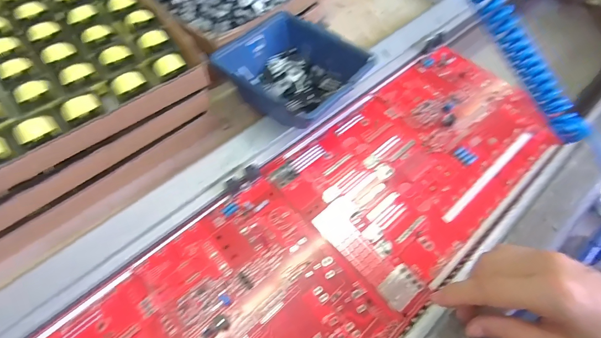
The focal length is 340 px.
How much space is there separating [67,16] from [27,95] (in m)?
0.092

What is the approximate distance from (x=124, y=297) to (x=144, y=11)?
262 mm

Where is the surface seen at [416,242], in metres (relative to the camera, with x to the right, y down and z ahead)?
(0.109, 0.069, 0.315)

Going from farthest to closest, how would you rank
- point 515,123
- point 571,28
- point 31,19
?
point 571,28
point 515,123
point 31,19

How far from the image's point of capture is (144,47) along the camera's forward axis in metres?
0.301

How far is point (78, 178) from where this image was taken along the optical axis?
36.0 centimetres

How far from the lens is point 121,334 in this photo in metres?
0.277

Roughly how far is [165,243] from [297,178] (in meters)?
0.141

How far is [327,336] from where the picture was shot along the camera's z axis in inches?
10.81

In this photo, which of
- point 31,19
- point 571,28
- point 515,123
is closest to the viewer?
point 31,19

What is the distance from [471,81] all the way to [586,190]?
0.579 feet

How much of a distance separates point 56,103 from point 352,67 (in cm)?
27.8

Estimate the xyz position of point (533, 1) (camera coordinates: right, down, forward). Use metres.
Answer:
(0.505, -0.364, 0.717)

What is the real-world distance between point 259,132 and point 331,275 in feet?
0.551

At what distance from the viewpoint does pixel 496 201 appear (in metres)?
0.335

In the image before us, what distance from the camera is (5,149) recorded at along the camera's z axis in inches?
9.66

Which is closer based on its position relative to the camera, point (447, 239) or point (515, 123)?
point (447, 239)

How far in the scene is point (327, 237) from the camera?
318 mm

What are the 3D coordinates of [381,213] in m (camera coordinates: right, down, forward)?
(0.080, 0.044, 0.330)

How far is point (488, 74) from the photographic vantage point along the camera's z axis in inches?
16.83

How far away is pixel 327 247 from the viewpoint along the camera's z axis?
1.027 ft

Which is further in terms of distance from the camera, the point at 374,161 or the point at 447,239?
the point at 374,161

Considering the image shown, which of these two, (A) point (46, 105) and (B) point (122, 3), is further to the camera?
(B) point (122, 3)
